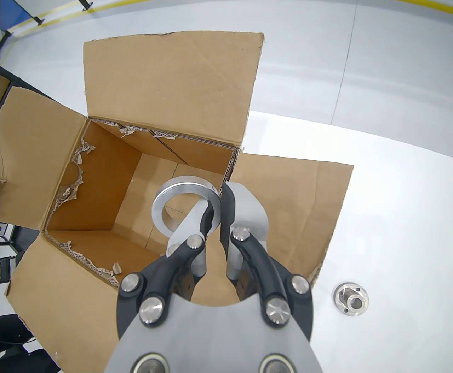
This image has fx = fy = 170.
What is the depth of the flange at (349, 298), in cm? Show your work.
Physical size ≈ 6.0 cm
Edge pixels: (334, 290), (367, 307)
Size in pixels = √((367 - 334)² + (307 - 290)²) = 37 px
Depth = focal length × physical size / size in pixels = 170 × 6.0 / 37 = 27.6 cm
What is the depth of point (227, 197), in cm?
11.6
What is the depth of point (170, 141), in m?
0.291
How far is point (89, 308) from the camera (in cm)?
22.3
